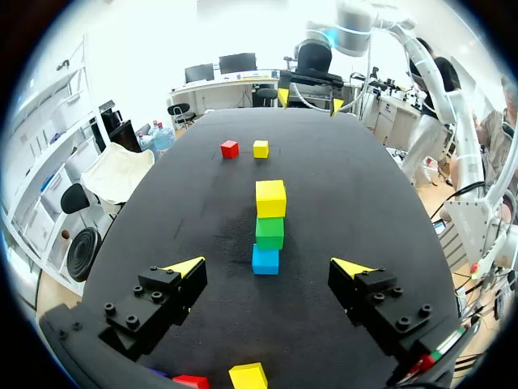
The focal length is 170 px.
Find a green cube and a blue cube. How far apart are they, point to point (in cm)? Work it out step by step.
Green cube: pixel (269, 228), depth ≈ 18.5 cm
Blue cube: pixel (265, 259), depth ≈ 18.8 cm
Gap across the image ≈ 3.7 cm
Depth gap = 18.8 − 18.5 = 0.3 cm
Distance = √(gap across the image² + depth gap²) = √(3.7² + 0.3²) = 3.7 cm
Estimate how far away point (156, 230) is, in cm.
25.0
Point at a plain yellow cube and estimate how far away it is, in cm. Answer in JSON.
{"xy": [260, 145], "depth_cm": 37.0}
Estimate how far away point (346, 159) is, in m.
0.386
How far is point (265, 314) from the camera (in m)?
0.168
